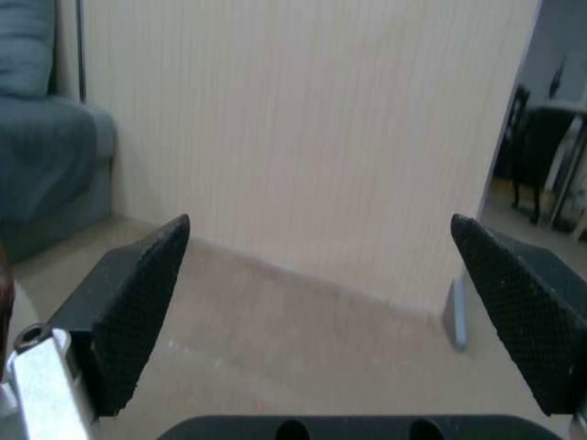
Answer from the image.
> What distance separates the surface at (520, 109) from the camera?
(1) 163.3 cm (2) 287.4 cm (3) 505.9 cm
2
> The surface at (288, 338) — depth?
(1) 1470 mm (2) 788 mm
2
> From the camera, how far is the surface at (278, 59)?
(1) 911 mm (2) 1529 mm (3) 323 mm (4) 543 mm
1
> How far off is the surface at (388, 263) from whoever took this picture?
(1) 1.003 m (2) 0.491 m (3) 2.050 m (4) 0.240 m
1
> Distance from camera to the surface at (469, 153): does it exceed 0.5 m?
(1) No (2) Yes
2
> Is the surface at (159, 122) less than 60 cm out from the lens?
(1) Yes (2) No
2
